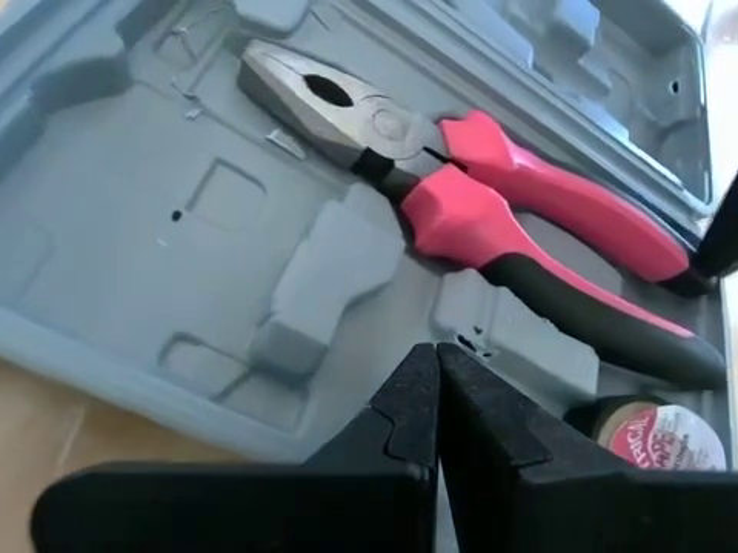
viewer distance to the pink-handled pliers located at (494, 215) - 13.2cm.
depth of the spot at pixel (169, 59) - 12.5cm.
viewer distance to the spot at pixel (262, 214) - 12.2cm.
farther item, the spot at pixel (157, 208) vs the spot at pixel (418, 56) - The spot at pixel (418, 56).
